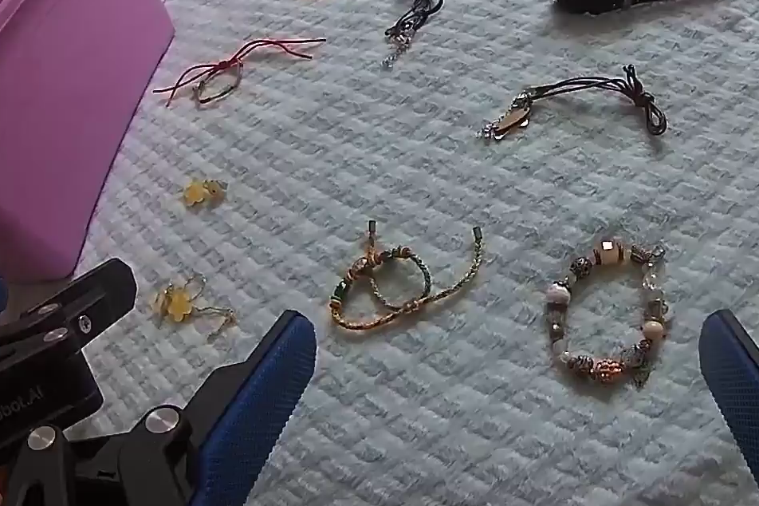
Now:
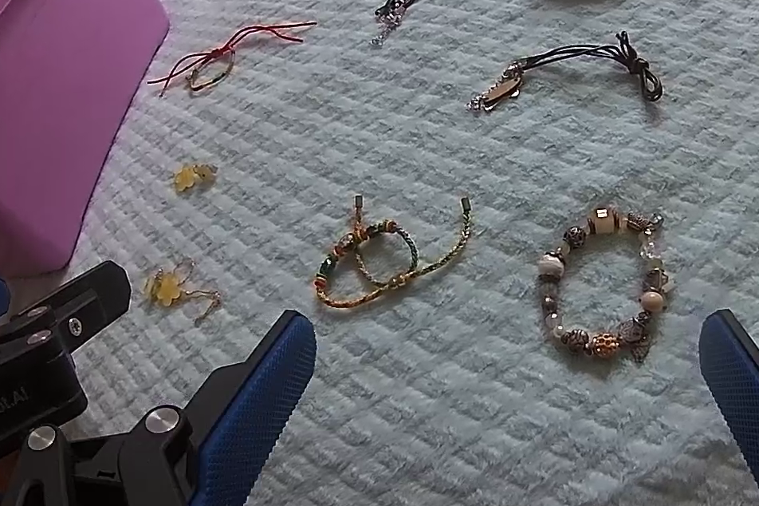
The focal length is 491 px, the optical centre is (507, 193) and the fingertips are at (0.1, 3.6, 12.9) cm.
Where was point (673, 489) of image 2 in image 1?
[669, 504]
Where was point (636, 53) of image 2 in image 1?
[642, 87]
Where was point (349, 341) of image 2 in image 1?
[363, 363]
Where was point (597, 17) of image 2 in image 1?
[604, 47]
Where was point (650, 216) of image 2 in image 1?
[652, 248]
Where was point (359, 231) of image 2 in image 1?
[372, 255]
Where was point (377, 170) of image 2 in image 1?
[389, 195]
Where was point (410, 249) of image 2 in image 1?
[424, 275]
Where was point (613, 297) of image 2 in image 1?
[616, 325]
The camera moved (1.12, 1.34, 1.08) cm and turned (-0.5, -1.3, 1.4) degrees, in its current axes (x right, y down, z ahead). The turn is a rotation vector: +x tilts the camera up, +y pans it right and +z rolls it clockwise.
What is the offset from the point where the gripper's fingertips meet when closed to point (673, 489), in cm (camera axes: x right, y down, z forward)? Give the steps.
Same point in image 1: (669, 504)
Lens distortion: too large to triangulate
Estimated depth ≈ 16.9 cm
Right of the camera ≈ 6.9 cm
Down from the camera ≈ 12.3 cm
From the fingertips = (right, down, depth) - fingertips = (6.9, 12.3, 16.9) - (0.1, 3.6, 12.9) = (6.8, 8.7, 4.0) cm
Between the fingers? no
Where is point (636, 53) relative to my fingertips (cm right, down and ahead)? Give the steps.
Same point in image 1: (642, 87)
Lens distortion: too large to triangulate
Estimated depth ≈ 29.0 cm
Right of the camera ≈ 8.1 cm
Down from the camera ≈ -8.7 cm
From the fingertips = (right, down, depth) - fingertips = (8.1, -8.7, 29.0) - (0.1, 3.6, 12.9) = (8.0, -12.3, 16.1) cm
Between the fingers? no
